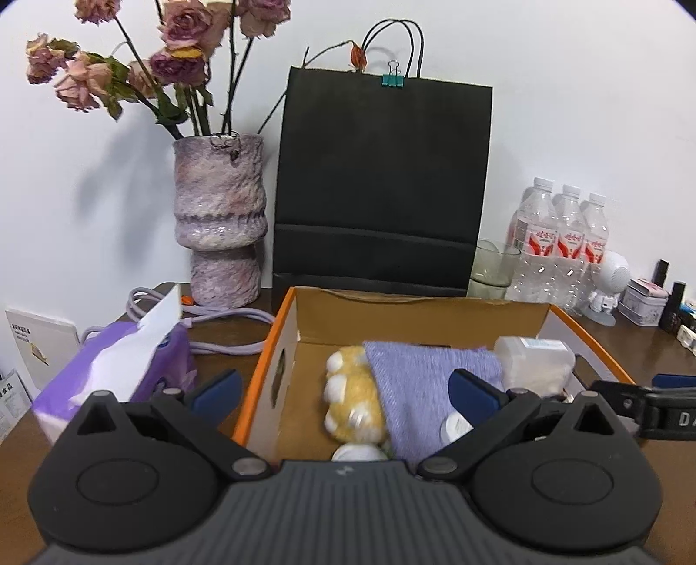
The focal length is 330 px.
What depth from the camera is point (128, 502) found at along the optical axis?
0.04m

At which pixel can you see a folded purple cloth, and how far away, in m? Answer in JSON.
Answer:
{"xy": [429, 374], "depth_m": 0.235}

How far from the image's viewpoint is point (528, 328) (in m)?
0.37

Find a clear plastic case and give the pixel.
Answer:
[533,363]

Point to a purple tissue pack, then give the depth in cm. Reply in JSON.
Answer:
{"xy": [118, 365], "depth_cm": 17.8}

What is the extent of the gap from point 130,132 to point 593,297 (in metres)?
0.90

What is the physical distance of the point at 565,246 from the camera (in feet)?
1.42

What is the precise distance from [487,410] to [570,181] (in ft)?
1.75

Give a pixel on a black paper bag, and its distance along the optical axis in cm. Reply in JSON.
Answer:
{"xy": [383, 183], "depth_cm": 36.5}

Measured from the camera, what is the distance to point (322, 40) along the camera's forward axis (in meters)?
0.38

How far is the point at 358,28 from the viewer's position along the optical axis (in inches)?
14.40

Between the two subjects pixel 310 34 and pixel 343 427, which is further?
pixel 310 34

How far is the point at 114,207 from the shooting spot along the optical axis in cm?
48.5

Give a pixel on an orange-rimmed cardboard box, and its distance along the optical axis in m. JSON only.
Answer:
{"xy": [283, 330], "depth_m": 0.284}

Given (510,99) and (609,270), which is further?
(609,270)

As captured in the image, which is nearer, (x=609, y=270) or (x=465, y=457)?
(x=465, y=457)

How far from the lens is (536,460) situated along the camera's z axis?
54 mm

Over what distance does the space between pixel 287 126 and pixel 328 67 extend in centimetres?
13.8

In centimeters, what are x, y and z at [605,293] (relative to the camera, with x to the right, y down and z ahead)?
(48.7, 0.2, 46.5)

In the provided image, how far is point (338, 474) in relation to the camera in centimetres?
5.7

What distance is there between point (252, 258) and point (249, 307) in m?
0.07

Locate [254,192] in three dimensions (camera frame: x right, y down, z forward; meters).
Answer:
(-0.116, -0.128, 0.393)
